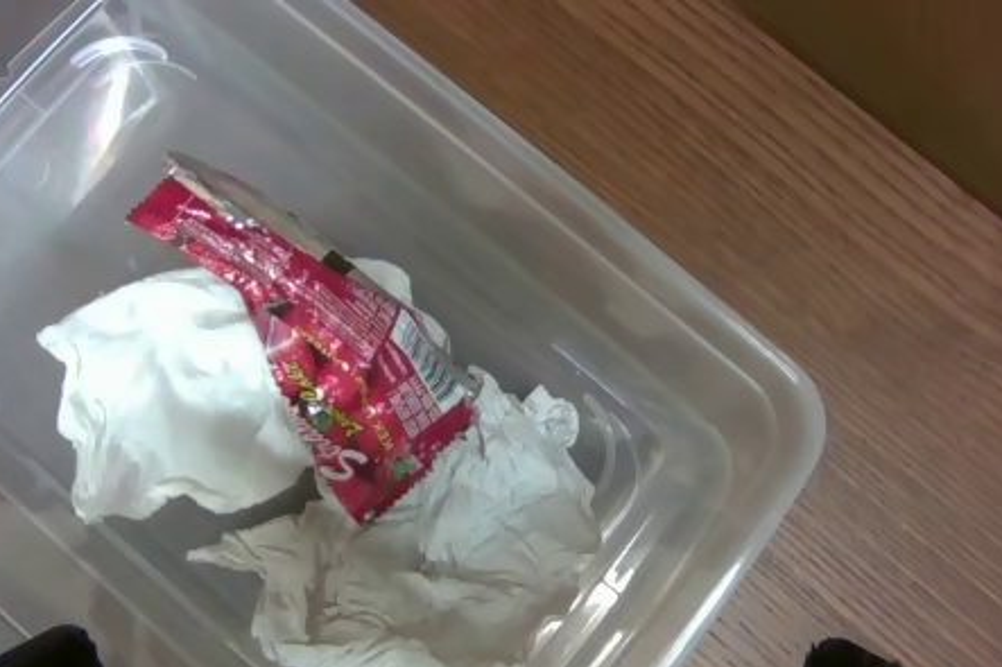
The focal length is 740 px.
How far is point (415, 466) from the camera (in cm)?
24.0
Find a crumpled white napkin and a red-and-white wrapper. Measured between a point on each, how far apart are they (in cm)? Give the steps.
Crumpled white napkin: at (408, 543), depth: about 26.3 cm
Red-and-white wrapper: at (320, 338), depth: about 25.5 cm
Gap across the image: about 7.9 cm
Depth gap = 26.3 - 25.5 = 0.8 cm
Total distance = sqrt(gap across the image^2 + depth gap^2) = sqrt(7.9^2 + 0.8^2) = 7.9 cm
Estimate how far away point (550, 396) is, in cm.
26.8
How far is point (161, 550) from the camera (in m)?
0.281
